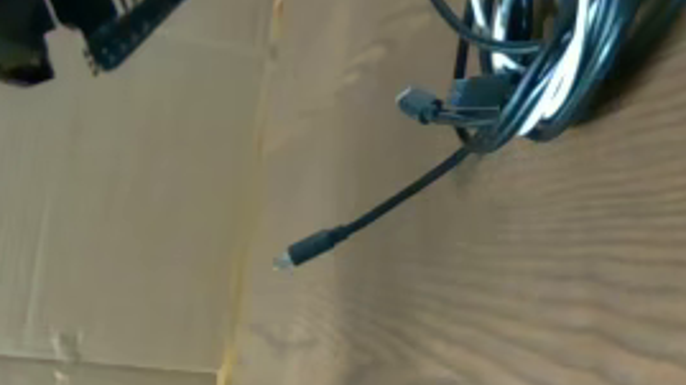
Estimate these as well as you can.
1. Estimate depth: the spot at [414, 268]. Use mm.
Roughly 399 millimetres from the viewpoint.
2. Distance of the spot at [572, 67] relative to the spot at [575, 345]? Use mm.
Roughly 83 millimetres in a straight line.
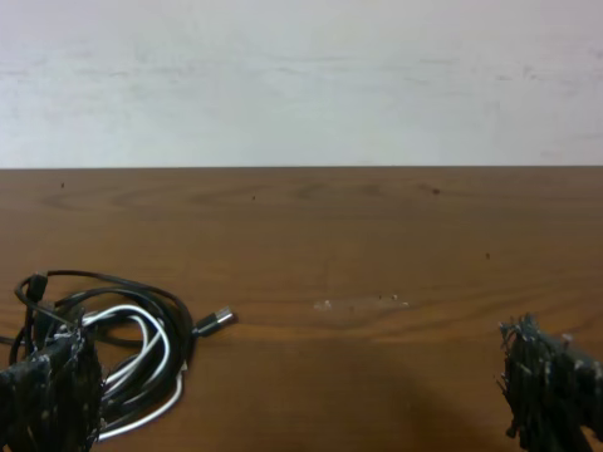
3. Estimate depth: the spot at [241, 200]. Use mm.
Roughly 525 millimetres from the viewpoint.
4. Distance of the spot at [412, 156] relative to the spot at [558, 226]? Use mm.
Roughly 216 millimetres in a straight line.
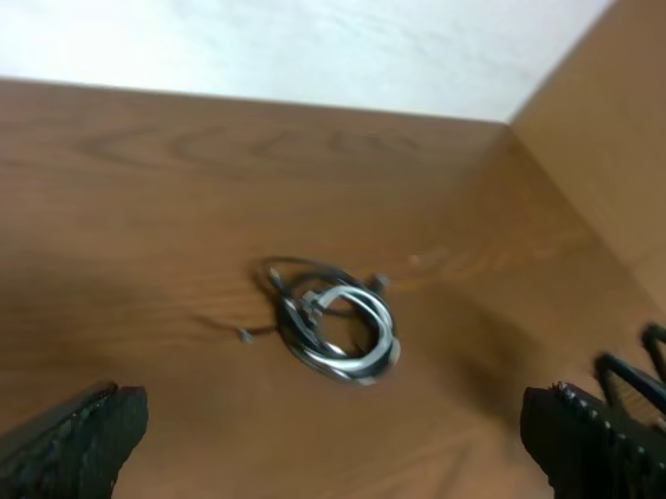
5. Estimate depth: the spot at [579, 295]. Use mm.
Roughly 726 millimetres from the viewpoint.
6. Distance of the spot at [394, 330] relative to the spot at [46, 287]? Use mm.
Roughly 330 millimetres in a straight line.
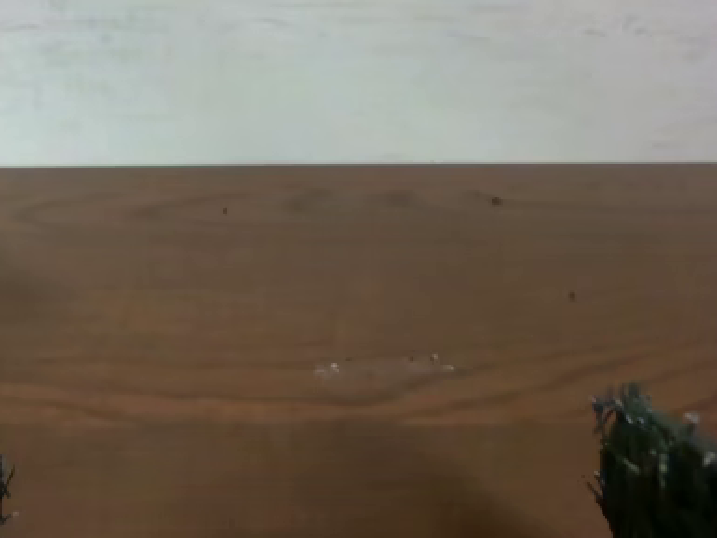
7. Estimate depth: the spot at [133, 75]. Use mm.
Roughly 538 millimetres from the viewpoint.
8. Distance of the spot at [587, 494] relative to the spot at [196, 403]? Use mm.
Roughly 201 millimetres in a straight line.
